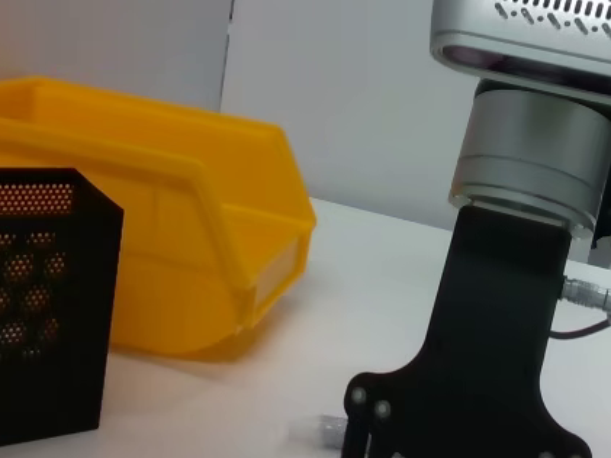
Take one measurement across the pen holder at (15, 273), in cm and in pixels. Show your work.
Physical span ≈ 12.9 cm
Opposite edges: (20, 168), (20, 441)
Span in the image = 441 - 168 = 273 px
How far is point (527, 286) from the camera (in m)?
0.31
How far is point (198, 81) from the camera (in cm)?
87.7
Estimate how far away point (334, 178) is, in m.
0.92
